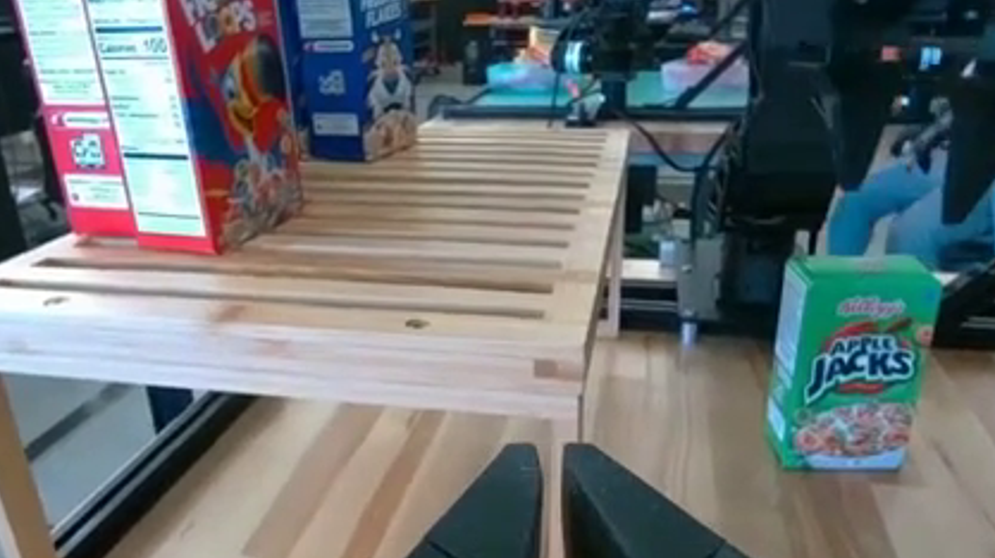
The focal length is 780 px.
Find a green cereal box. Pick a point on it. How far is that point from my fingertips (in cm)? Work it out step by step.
Where the fingertips would meet: at (559, 482), depth ~ 11.0 cm
Green cereal box: at (860, 301), depth ~ 42.2 cm
Forward = object depth - fingertip depth = 42.2 - 11.0 = 31.2 cm
Right of the fingertips ~ 19.4 cm
Down from the fingertips ~ -4.4 cm
Straight-line distance = sqrt(forward**2 + right**2 + down**2) = sqrt(31.2**2 + 19.4**2 + (-4.4)**2) = 37.0 cm
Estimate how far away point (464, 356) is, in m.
0.249
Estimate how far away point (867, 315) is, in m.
0.425
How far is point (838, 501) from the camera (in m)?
0.439
